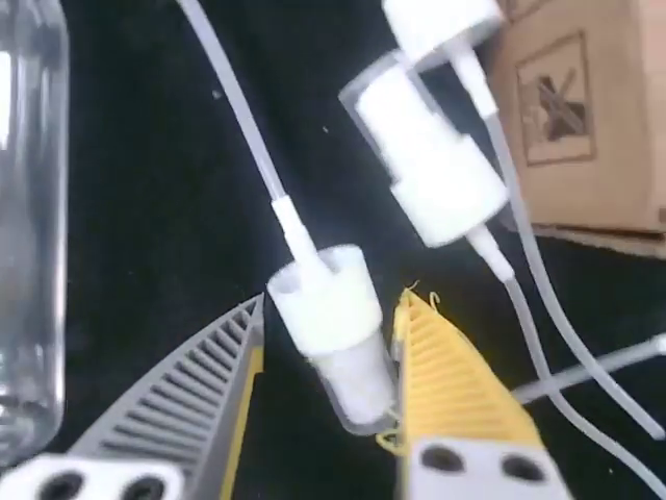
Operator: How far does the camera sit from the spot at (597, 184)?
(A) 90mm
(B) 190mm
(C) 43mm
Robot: (A) 90mm
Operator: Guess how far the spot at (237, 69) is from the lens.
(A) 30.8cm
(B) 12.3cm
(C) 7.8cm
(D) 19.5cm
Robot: (B) 12.3cm
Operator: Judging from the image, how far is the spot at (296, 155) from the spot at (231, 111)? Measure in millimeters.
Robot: 20mm
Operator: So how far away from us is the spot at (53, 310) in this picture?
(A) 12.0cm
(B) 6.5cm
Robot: (A) 12.0cm
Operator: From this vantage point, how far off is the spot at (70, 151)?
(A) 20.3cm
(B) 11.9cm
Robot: (B) 11.9cm
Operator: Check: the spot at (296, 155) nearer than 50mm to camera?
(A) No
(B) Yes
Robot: (A) No
